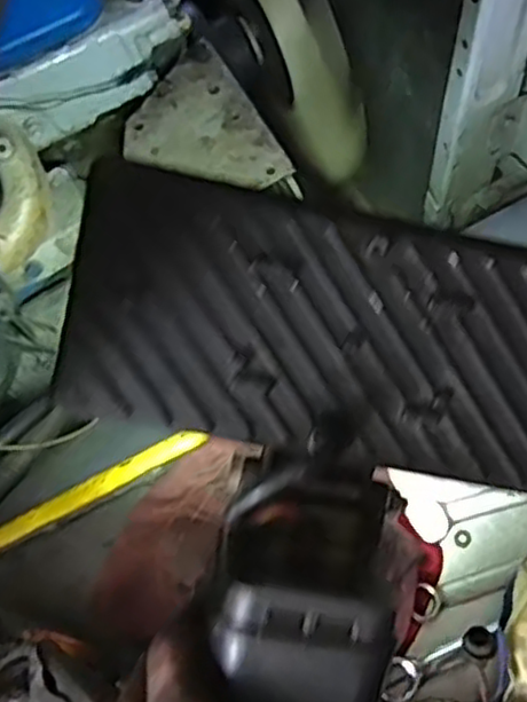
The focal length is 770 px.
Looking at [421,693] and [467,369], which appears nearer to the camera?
[467,369]

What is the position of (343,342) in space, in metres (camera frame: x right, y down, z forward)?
(0.031, -0.003, 0.297)

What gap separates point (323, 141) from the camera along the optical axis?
3.079 feet

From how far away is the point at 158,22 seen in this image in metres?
0.747

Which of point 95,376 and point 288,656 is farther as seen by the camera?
point 95,376

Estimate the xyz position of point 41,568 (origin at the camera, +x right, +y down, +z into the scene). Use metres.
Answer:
(-0.134, 0.133, 0.491)

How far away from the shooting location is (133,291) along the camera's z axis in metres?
0.293

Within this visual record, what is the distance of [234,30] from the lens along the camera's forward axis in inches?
37.42

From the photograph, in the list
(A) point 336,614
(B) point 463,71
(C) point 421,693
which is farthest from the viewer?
(B) point 463,71

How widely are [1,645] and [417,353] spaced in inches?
12.36

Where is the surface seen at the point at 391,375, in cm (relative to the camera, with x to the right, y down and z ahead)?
(5.0, 0.9, 29.9)

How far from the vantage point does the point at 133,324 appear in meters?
0.296

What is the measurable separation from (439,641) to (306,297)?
0.261 meters

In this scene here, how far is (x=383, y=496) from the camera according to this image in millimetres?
315

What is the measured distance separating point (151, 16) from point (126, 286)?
0.541m

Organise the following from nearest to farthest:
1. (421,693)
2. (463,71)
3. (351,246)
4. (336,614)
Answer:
(336,614)
(351,246)
(421,693)
(463,71)

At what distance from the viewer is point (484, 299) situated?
297mm

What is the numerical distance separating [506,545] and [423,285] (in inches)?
9.60

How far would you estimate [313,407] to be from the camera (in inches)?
11.81

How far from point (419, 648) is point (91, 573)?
0.661ft

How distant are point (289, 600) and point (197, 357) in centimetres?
9.5

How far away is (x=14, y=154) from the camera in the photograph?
2.400 ft

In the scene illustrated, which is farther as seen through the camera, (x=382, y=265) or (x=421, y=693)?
(x=421, y=693)
